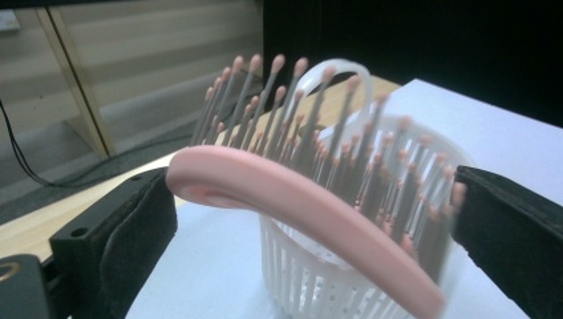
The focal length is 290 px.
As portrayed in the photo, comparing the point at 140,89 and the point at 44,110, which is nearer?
the point at 44,110

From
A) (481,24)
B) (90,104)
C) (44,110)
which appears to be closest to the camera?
(481,24)

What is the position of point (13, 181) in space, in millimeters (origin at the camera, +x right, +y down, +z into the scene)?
(-1065, 86, 1138)

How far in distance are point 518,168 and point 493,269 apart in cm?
33.5

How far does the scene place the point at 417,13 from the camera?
0.897m

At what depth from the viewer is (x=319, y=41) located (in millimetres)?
1306

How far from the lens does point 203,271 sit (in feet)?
0.685

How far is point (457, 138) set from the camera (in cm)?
36.3

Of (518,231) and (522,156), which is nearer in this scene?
(518,231)

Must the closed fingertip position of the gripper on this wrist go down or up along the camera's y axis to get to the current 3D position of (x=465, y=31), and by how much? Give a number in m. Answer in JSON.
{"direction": "up", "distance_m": 0.367}

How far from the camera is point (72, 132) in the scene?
1416 millimetres

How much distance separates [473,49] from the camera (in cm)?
80.0

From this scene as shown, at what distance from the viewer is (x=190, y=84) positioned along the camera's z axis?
1.437 metres

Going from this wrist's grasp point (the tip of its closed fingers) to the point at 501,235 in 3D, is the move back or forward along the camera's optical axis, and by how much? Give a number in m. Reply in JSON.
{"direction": "back", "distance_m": 0.046}

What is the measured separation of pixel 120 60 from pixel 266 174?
133.5 centimetres

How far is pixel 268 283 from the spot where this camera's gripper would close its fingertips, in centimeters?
10.2

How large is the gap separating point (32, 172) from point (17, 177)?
4.9 cm

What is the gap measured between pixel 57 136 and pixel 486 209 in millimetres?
1735

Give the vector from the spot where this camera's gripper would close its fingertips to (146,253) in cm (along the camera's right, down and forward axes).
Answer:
(-4.5, 1.7, -3.8)

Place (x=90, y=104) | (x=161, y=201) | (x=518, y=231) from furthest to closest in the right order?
(x=90, y=104) > (x=161, y=201) > (x=518, y=231)

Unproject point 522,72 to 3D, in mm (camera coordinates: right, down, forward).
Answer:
(611, -222, 726)

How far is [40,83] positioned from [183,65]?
551mm

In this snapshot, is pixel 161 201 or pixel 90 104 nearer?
pixel 161 201

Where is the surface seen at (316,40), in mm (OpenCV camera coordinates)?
(157, -536, 1293)

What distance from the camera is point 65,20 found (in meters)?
0.976

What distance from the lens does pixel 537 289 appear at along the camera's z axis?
60 mm

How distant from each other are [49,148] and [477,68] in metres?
1.715
